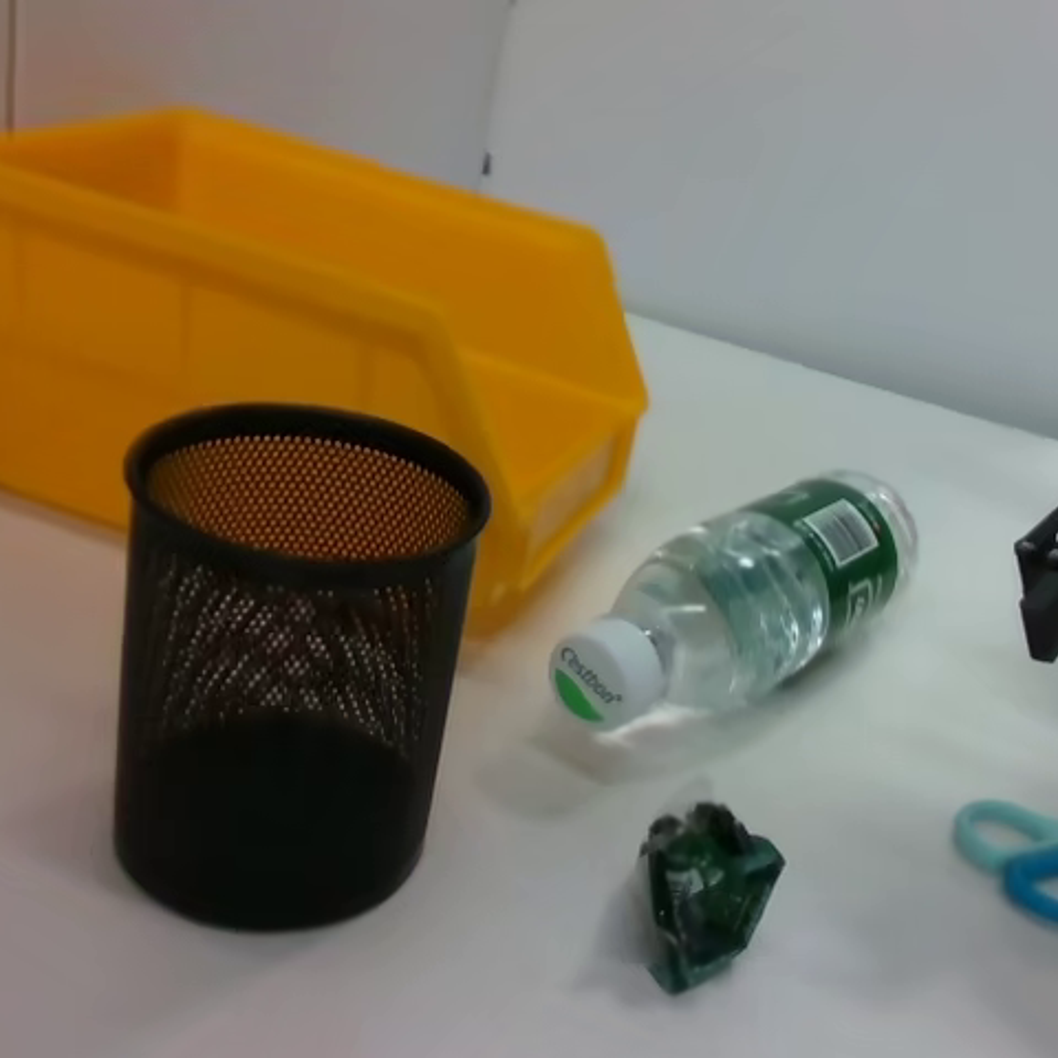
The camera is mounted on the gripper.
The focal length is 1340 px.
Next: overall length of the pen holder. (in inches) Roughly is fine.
5
